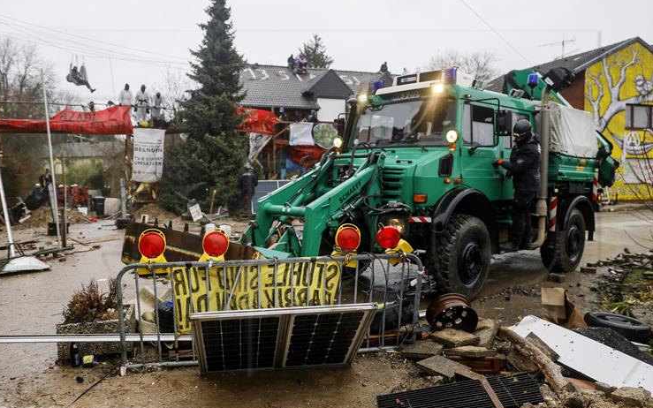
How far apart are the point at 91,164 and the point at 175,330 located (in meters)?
24.4

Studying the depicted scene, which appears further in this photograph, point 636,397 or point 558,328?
point 558,328

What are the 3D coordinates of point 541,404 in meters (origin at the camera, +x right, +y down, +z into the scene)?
(1.44, 1.35, 2.95)

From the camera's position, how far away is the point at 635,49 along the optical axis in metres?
23.3

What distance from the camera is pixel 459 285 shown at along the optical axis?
576cm

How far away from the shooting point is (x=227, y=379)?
11.9 feet

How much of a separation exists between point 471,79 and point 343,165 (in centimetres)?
222

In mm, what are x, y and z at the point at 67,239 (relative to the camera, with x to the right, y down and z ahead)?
(-7058, 974, 12028)

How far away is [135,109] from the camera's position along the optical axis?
17272mm

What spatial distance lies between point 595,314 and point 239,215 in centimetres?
1356

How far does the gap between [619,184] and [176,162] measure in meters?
21.8

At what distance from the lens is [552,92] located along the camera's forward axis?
7.72 meters

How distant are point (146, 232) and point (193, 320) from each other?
36.6 inches

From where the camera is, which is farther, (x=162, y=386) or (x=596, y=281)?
(x=596, y=281)

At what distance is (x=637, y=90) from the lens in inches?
919

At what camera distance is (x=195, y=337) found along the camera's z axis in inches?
123

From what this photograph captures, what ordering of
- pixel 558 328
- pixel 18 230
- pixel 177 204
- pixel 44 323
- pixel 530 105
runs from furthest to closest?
pixel 177 204 > pixel 18 230 > pixel 530 105 > pixel 44 323 > pixel 558 328

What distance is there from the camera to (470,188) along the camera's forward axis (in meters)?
6.02

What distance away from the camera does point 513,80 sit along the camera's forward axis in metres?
8.20

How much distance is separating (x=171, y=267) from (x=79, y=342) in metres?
1.39

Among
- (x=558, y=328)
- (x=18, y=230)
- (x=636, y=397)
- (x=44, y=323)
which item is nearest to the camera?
(x=636, y=397)

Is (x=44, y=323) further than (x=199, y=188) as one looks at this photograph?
No

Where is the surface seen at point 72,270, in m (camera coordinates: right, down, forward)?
(-4.87, 1.28, 8.47)
